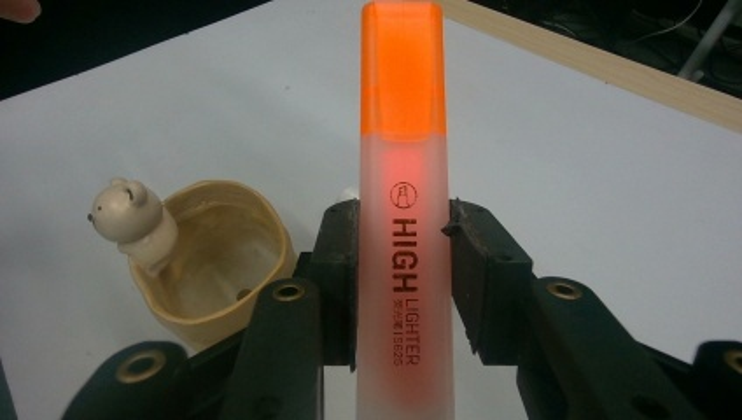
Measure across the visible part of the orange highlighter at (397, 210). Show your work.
Physical span ~ 2.0 cm
Edge pixels: (361, 210), (447, 210)
Apparent span = 447 - 361 = 86 px
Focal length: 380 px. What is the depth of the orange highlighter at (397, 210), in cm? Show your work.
Depth = focal length * physical span / apparent span = 380 * 2.0 / 86 = 8.8 cm
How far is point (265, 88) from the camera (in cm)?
37.8
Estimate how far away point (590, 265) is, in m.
0.241
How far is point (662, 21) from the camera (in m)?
1.373
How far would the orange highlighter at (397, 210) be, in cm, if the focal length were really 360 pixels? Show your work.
Depth = focal length * physical span / apparent span = 360 * 2.0 / 86 = 8.4 cm
